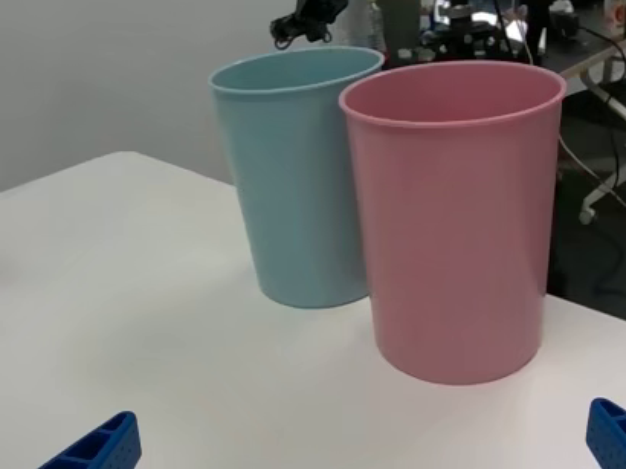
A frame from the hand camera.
Direction check: does moving the pink bin at (454, 193) to the light blue bin at (286, 145) mean going left or right in the image?
left
Is the pink bin at (454, 193) broader than 300 mm? (yes/no)
No.
